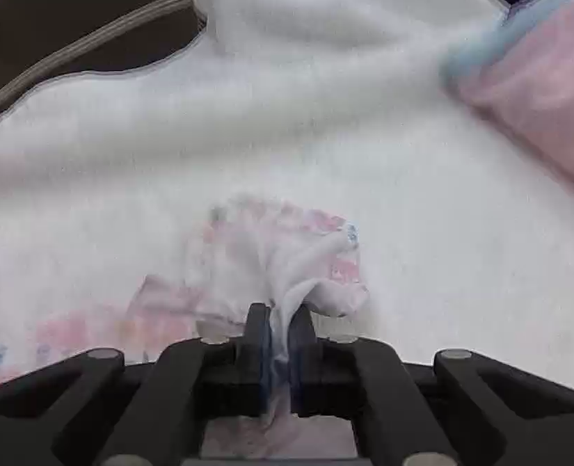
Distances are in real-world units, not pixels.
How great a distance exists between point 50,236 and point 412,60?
18.9 centimetres

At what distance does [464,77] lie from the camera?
24.4 cm

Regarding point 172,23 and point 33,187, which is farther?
point 172,23

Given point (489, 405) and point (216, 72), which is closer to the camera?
point (489, 405)

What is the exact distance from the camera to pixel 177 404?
0.249 ft

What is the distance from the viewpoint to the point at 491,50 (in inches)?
9.36

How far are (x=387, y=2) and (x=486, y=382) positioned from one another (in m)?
0.24

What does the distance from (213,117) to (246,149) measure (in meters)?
0.02

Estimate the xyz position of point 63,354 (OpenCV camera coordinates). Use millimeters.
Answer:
(-75, 42, 162)

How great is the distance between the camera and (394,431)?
0.07m

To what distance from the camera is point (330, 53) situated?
0.25m

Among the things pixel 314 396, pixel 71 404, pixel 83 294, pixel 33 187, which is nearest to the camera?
pixel 71 404

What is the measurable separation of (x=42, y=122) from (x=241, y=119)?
95 mm

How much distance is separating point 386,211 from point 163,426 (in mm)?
152

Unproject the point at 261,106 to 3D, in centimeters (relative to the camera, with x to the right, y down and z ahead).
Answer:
(-1.1, -5.6, 22.6)

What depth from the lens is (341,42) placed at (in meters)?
0.25

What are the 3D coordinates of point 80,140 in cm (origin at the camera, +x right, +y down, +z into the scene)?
(-9.3, -4.1, 21.8)

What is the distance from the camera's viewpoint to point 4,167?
8.43 inches

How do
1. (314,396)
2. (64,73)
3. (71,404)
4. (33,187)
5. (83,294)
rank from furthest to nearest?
1. (64,73)
2. (33,187)
3. (83,294)
4. (314,396)
5. (71,404)

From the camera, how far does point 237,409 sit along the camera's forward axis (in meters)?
0.10

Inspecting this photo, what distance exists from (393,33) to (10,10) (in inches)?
14.22

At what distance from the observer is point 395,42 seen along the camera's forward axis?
25.1 centimetres
